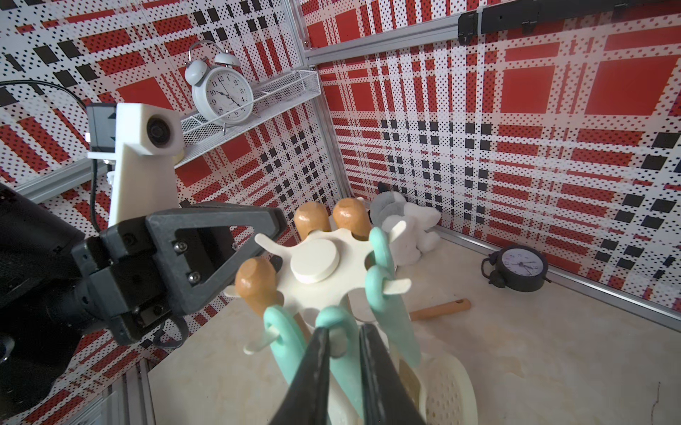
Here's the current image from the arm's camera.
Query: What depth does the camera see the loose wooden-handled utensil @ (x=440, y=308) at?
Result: 495 millimeters
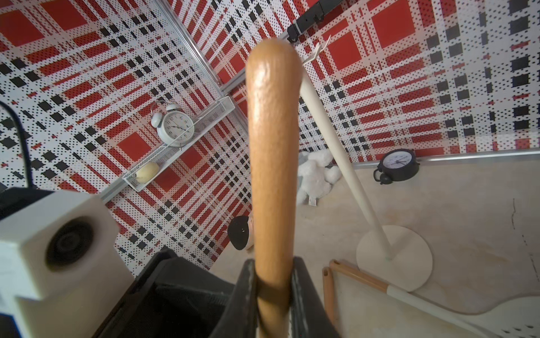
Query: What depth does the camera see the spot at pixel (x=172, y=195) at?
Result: 712 millimeters
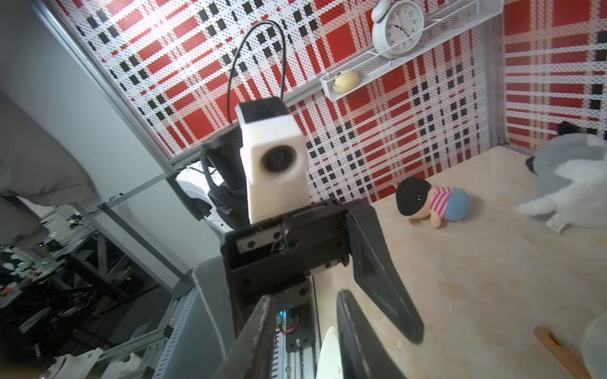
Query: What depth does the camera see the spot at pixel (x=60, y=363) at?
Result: 618 millimeters
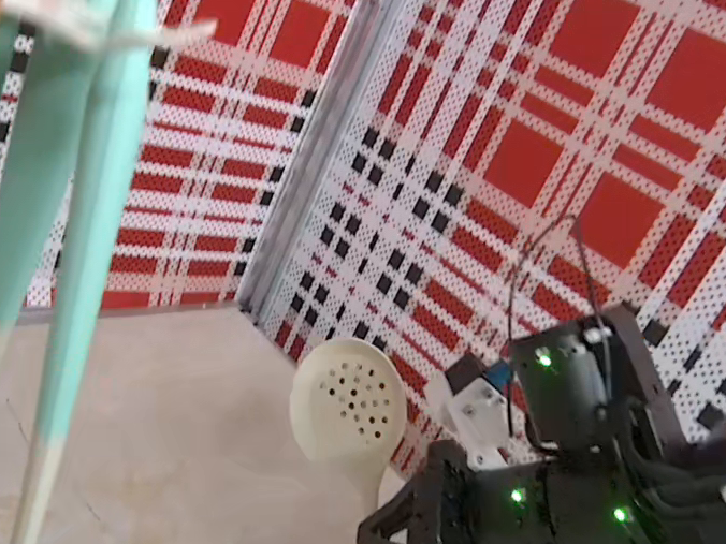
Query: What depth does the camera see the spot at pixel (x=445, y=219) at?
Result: 858 millimeters
